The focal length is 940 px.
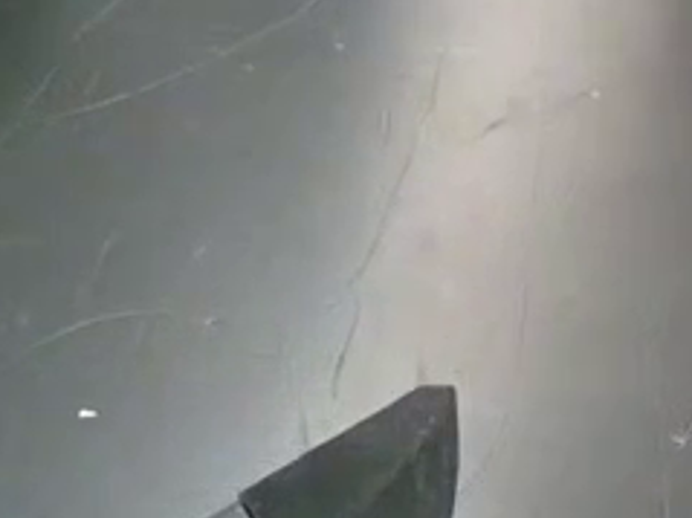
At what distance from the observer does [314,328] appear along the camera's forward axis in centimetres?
23.7

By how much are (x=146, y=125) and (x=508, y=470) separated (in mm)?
141

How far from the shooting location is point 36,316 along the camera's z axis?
0.827ft

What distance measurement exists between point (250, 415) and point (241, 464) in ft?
0.039

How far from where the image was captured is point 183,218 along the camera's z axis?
261mm

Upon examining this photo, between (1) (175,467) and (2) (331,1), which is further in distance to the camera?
(2) (331,1)

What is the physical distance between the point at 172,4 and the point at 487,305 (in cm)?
14.2

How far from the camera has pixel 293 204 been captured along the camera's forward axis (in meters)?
0.258

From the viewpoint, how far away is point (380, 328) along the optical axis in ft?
0.768

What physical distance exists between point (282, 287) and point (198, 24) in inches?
3.84

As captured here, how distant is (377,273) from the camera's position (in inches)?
9.53

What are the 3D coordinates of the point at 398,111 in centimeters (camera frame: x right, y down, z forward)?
(1.5, -4.1, 26.9)

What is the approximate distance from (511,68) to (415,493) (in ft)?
0.664

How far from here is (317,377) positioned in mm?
230

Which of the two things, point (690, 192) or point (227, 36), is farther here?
point (227, 36)

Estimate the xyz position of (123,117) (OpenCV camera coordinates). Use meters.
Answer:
(-0.059, -0.039, 0.282)

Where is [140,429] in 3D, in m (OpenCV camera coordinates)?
(-0.045, 0.039, 0.232)

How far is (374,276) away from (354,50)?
3.07 inches

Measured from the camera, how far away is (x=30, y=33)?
12.01 inches

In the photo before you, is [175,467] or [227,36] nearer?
[175,467]

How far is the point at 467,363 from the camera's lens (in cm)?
22.5
